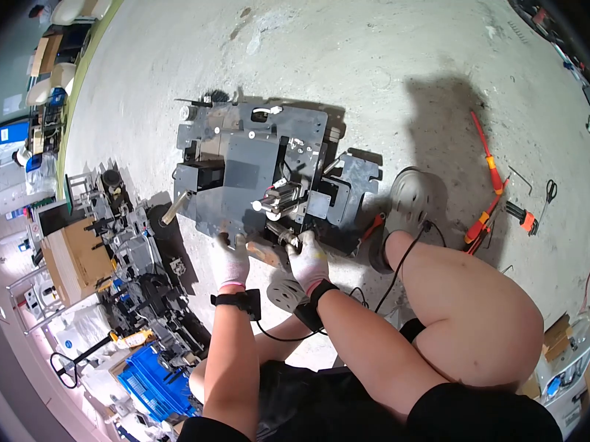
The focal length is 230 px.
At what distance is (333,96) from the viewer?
1.939 ft

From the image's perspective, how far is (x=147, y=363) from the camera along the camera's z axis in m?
1.113

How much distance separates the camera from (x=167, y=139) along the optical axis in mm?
899

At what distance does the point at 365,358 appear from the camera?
0.277m

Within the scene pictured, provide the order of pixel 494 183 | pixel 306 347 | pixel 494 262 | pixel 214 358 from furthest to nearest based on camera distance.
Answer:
pixel 306 347
pixel 494 262
pixel 494 183
pixel 214 358

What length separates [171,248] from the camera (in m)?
1.047

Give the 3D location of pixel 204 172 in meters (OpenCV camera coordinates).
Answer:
(-0.231, -0.127, 0.544)

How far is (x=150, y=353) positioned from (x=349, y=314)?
150.1 centimetres

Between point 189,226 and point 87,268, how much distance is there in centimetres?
128.2

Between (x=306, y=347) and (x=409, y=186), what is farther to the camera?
(x=306, y=347)

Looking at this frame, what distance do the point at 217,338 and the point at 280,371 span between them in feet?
0.736

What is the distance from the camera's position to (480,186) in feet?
1.597

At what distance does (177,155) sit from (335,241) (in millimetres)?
782

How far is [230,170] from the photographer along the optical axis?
60.1 cm

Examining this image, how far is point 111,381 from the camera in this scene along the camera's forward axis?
3.968 ft

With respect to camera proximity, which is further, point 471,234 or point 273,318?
point 273,318

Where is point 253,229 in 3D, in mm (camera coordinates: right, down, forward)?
(-115, 24, 619)

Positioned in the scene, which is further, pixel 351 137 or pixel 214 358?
pixel 351 137

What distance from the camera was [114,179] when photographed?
1.137m

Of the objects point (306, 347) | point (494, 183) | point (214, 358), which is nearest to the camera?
point (214, 358)

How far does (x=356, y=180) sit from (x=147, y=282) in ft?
2.909

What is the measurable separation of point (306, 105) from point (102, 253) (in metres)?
1.878

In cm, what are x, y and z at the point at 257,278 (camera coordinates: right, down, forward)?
(-14.9, 23.2, 88.7)
